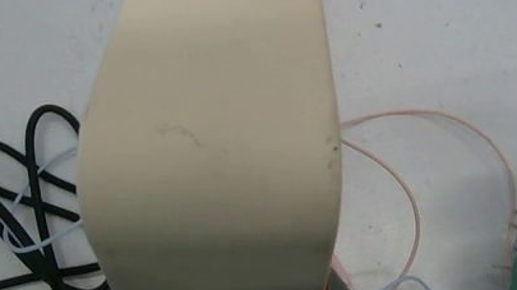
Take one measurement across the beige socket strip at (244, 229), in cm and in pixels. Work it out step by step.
Actual span: about 3.1 cm
Edges: (86, 229), (336, 229)
Span in pixels = 336 - 86 = 250 px
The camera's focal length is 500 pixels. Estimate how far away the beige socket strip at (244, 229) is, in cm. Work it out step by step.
Depth = focal length * actual span / span in pixels = 500 * 3.1 / 250 = 6.2 cm
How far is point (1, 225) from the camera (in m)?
0.374
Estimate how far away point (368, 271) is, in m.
0.407
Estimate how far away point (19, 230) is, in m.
0.370
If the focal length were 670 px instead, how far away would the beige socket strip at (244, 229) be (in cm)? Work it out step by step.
Depth = focal length * actual span / span in pixels = 670 * 3.1 / 250 = 8.3 cm
